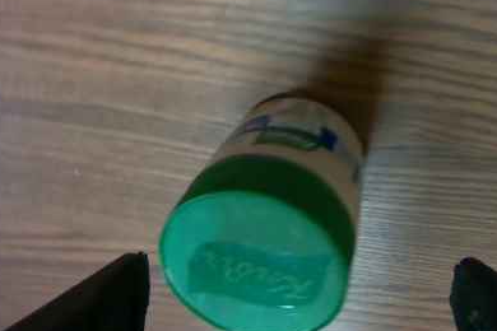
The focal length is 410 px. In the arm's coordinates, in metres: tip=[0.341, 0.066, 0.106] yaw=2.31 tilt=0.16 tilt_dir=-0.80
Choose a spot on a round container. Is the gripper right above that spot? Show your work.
Round container: pixel (258, 239)
Where the gripper would land: (334, 139)
Error right in the image ≈ -0.019 m
Error up in the image ≈ -0.016 m
Image right, in the arm's axes = (cos(yaw), sin(yaw)) = (cos(2.31), sin(2.31)) = (-0.674, 0.739)
Image up, in the arm's axes = (-sin(yaw), cos(yaw)) = (-0.739, -0.674)
Move = error right × image right + error up × image up = -0.019 × (-0.674, 0.739) + (-0.016) × (-0.739, -0.674) = (0.025, -0.003) m
New position = tip + move = (0.341, 0.066) + (0.025, -0.003) = (0.366, 0.063) m
Length of the move = √(0.025² + (-0.003)²) = 0.025 m
Lined up (within 0.02 m)? 0.025 ≥ 0.02, so no
